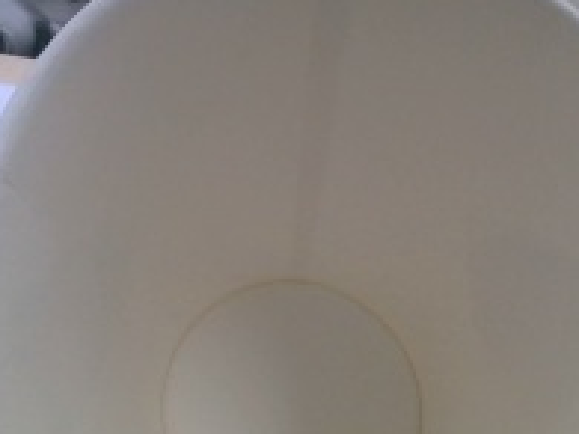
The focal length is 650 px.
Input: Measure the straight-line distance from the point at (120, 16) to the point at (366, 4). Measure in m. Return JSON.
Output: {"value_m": 0.034}
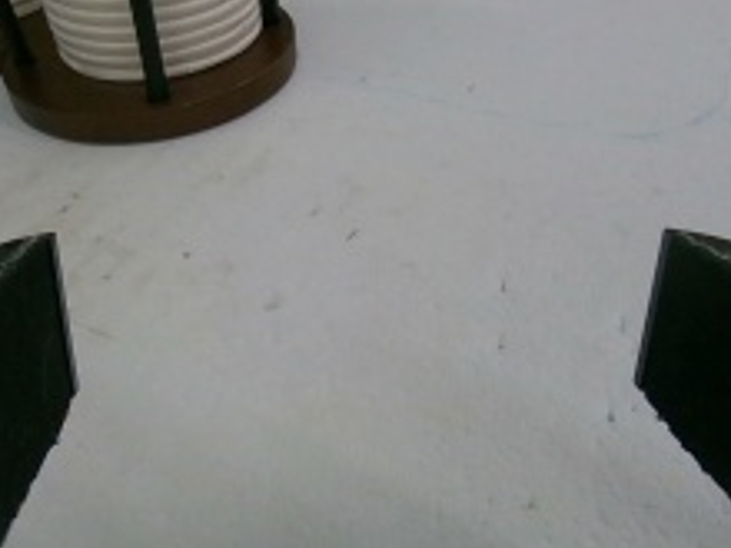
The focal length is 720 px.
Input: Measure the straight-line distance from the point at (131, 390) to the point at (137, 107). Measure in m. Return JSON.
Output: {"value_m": 0.109}
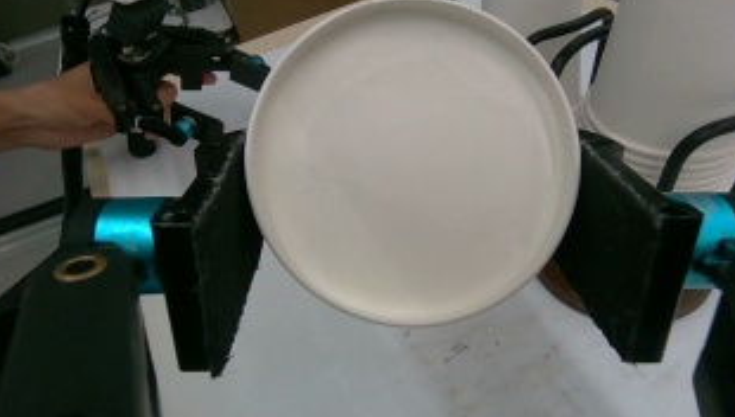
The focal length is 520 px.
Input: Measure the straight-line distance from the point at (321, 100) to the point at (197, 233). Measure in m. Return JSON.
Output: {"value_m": 0.036}
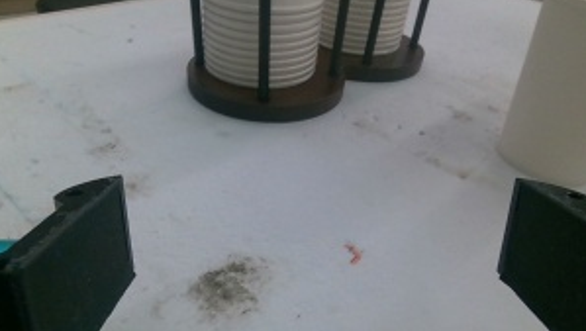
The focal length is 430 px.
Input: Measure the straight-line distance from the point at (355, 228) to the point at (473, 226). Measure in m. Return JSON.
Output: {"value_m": 0.057}
